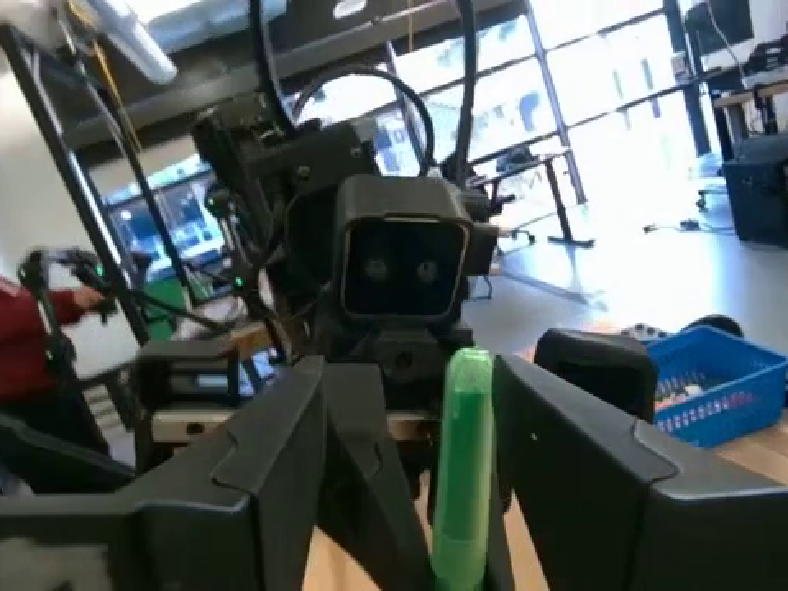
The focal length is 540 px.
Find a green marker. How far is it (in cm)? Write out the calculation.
Pixel: (467, 421)
Opposite edges: (438, 468), (491, 471)
Apparent size = √((491 - 438)² + (471 - 468)²) = 53 px
Real size ≈ 1.1 cm
Depth = focal length · real size / apparent size = 540 · 1.1 / 53 = 11.2 cm
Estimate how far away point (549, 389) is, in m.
0.088
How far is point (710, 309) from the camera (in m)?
2.523
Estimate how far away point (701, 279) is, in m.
2.886
